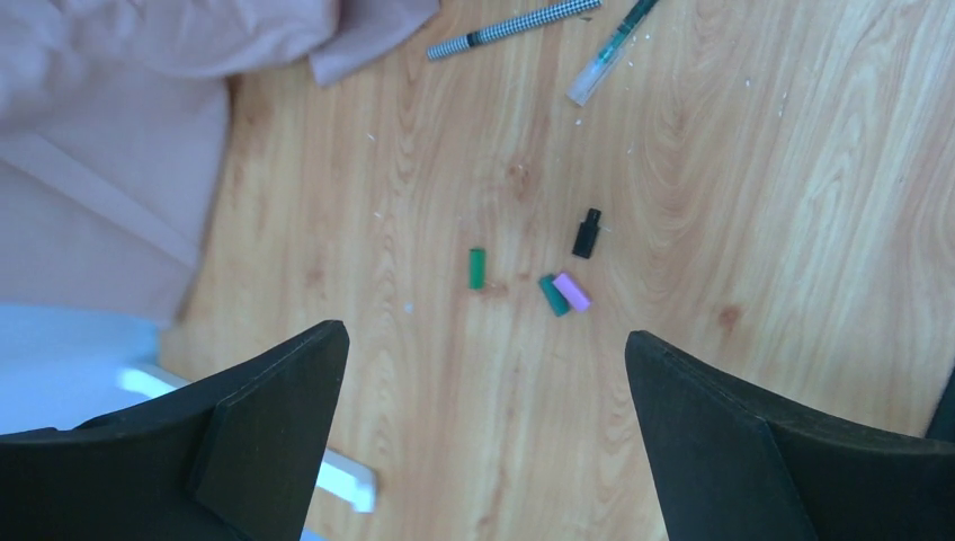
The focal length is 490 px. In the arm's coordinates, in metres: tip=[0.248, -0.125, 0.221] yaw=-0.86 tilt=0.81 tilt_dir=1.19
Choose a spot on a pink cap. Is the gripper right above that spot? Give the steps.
Pink cap: at (565, 284)
Spot straight below the gripper: (621, 257)
Error right in the picture ≈ -0.035 m
Error up in the picture ≈ -0.021 m
Picture right, in the arm's axes = (cos(yaw), sin(yaw)) = (cos(-0.86), sin(-0.86)) = (0.652, -0.758)
Picture up, in the arm's axes = (-sin(yaw), cos(yaw)) = (0.758, 0.652)
Move = error right × picture right + error up × picture up = -0.035 × (0.652, -0.758) + (-0.021) × (0.758, 0.652) = (-0.039, 0.013) m
Goal = tip + move = (0.248, -0.125) + (-0.039, 0.013) = (0.209, -0.112) m
Length of the move = √((-0.039)² + 0.013²) = 0.041 m
Lined up (within 0.02 m)? 0.041 ≥ 0.02, so no
